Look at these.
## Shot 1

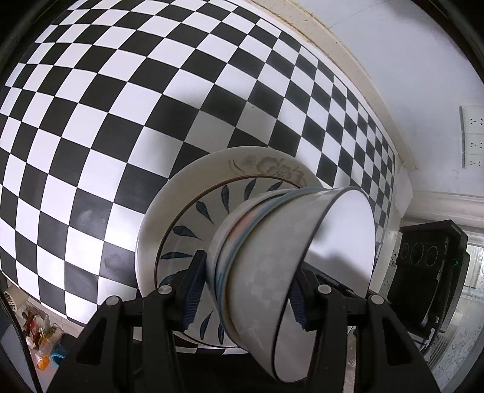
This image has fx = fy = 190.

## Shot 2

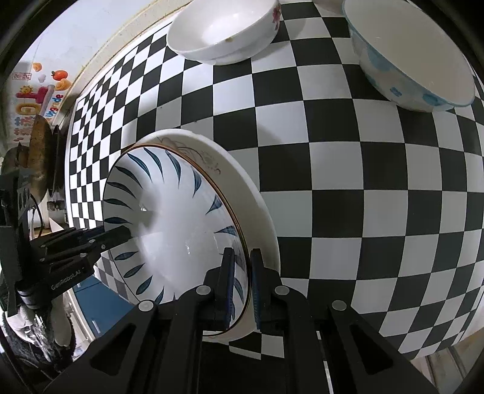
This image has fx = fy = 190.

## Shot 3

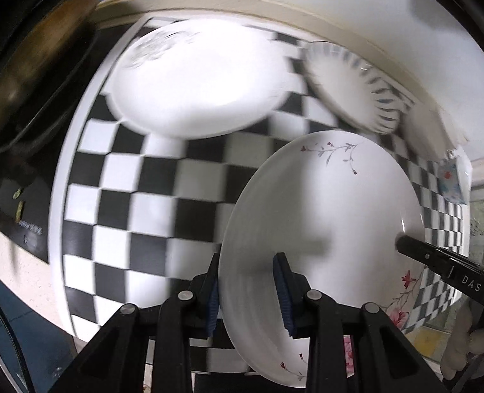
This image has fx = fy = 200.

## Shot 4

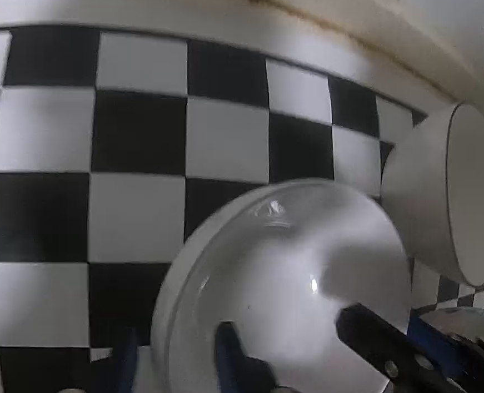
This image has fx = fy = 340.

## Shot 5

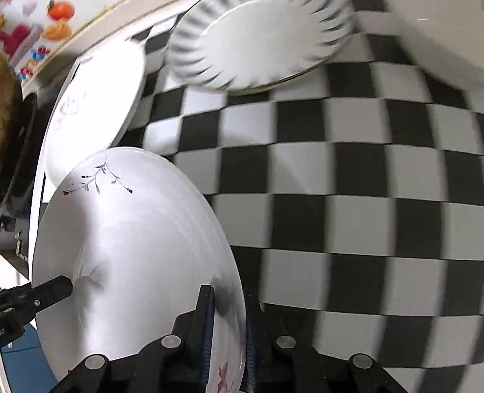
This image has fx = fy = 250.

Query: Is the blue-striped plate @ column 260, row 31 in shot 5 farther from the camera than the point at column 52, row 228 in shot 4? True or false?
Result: True
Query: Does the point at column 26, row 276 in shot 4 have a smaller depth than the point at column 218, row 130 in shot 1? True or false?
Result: True
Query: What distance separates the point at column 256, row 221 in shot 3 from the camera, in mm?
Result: 108 millimetres
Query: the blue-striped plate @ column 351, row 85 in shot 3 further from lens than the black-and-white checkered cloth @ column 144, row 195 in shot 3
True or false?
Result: True
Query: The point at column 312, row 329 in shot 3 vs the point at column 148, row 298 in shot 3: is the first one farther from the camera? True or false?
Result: False
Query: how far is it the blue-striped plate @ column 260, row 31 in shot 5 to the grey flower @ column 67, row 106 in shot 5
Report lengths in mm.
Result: 307 millimetres
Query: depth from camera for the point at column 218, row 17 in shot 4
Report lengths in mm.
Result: 161 millimetres
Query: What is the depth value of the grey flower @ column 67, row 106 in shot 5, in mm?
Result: 308 millimetres
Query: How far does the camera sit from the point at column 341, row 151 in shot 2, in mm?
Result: 123 millimetres
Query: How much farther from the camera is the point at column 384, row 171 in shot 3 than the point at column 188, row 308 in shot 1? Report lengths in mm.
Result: 63 millimetres
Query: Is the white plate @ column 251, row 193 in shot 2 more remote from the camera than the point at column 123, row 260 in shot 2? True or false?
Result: False
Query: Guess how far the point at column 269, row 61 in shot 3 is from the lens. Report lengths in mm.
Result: 197 millimetres
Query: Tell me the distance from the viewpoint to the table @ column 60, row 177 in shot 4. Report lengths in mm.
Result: 123 millimetres
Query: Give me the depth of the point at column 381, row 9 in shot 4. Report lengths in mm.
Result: 199 millimetres
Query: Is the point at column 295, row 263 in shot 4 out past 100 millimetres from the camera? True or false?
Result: True
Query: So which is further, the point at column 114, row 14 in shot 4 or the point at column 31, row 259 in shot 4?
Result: The point at column 114, row 14 in shot 4
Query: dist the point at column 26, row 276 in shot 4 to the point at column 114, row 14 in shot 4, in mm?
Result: 125 millimetres
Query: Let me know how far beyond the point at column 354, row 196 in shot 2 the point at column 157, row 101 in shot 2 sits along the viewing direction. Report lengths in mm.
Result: 67 millimetres
